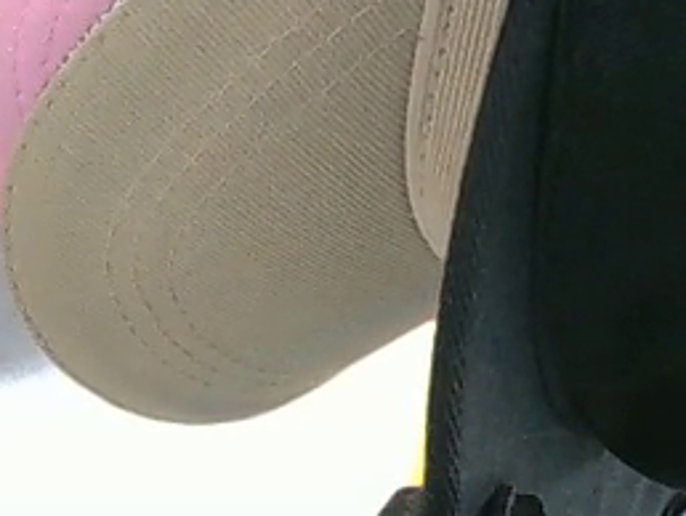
[request] More than 7.6 centimeters between the camera and pixel (110, 163)?
(A) Yes
(B) No
[reply] (A)
[request] More than 30 centimeters between the camera and pixel (267, 67)?
(A) No
(B) Yes
[reply] (A)
[request] More than 8 centimeters between the camera and pixel (62, 195)?
(A) Yes
(B) No
[reply] (A)
